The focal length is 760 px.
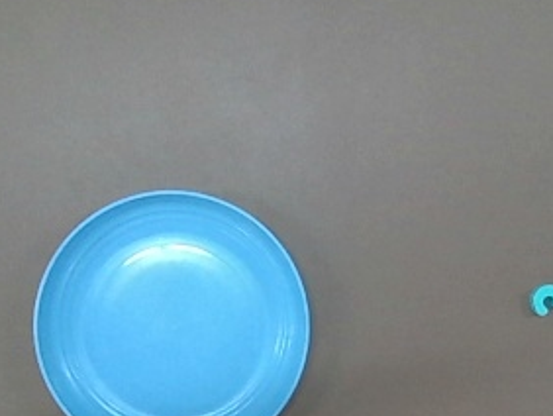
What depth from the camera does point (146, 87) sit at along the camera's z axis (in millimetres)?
571

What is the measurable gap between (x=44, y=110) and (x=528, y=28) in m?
0.366

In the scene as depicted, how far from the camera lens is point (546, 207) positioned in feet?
1.919

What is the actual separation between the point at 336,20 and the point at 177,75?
0.408 ft

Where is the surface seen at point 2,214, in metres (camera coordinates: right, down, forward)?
(-0.202, 0.006, 0.561)

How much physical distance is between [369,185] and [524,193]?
11.9 centimetres

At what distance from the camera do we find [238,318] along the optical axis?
56.3 centimetres

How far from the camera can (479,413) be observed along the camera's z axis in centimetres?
57.5

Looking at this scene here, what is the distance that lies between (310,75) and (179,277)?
17.9 centimetres

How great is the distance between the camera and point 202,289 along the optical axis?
0.563 metres

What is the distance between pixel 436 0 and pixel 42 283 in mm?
356

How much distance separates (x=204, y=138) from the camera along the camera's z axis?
1.878ft

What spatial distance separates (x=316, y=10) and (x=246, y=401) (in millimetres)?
294

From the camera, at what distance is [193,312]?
0.561 meters

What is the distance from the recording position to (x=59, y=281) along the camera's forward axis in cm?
54.6

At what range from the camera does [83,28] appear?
57.1 centimetres

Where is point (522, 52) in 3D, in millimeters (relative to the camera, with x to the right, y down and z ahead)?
(185, -116, 589)

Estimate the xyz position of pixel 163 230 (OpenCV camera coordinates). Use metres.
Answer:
(-0.083, 0.017, 0.561)
